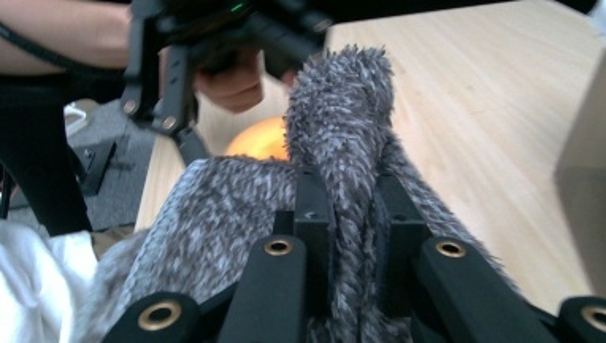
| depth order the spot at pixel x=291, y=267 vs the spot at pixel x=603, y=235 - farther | The spot at pixel x=603, y=235 |
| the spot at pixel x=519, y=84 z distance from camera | 377 mm |
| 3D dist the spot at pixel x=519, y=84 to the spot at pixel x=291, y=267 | 414 mm |
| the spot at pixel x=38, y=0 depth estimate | 295 mm |
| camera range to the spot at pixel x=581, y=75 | 382 mm |
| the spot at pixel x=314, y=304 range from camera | 75 mm |
